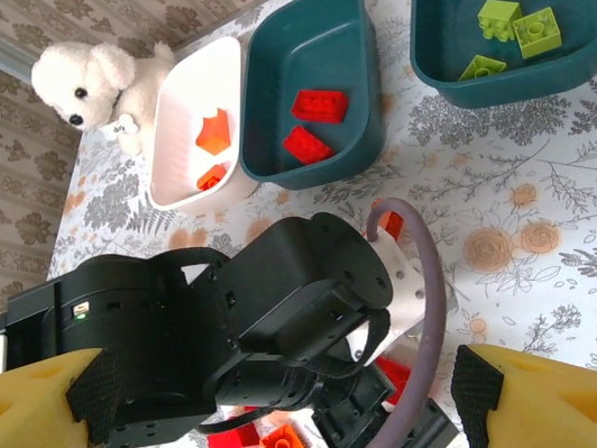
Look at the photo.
Query: In the photo, does the small lime-green plastic brick seen at <538, 30> sit to the right or to the left of the fingertips?
Result: Right
Query: Hey, the gripper's getting a bit close to the green brick seen at <483, 65> — which way should it scoot sideways to back off?
Result: Left
Query: To avoid the small lime-green plastic brick seen at <538, 30>, does the gripper need to move down or up in the image?
Result: Down
